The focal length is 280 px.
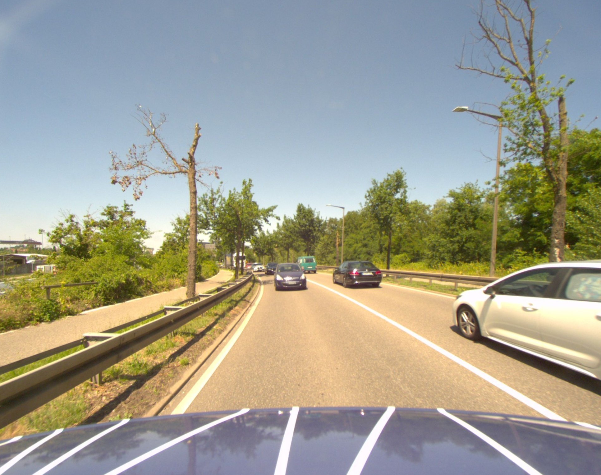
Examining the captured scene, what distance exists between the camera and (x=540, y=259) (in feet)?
65.6

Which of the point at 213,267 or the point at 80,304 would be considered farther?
the point at 213,267

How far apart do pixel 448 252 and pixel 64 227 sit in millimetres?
34150

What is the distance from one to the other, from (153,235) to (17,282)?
238 inches

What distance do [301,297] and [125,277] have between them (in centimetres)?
707

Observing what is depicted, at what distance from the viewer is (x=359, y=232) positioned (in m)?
54.9

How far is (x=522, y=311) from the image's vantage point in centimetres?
372

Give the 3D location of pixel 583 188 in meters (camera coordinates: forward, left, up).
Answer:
(18.14, -17.48, 2.95)

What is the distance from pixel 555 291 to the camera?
140 inches

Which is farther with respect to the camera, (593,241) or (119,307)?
(593,241)

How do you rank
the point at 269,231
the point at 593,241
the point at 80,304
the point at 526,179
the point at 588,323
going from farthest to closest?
the point at 269,231 > the point at 593,241 > the point at 526,179 > the point at 80,304 > the point at 588,323

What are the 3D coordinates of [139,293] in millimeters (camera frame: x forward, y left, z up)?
(11154, 6481, -2285)

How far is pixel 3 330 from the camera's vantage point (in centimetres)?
538

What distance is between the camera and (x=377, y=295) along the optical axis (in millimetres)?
12458

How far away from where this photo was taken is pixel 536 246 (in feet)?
70.2

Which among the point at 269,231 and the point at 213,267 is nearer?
the point at 213,267

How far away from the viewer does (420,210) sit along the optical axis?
42.1m

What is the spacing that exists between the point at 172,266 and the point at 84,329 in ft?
40.3

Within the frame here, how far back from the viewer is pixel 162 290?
13.4 metres

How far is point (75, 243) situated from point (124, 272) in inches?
230

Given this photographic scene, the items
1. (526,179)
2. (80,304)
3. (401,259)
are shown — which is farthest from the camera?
(401,259)

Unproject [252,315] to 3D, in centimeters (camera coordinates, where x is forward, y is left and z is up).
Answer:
(872, 152, -247)

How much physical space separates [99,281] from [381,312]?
947 cm
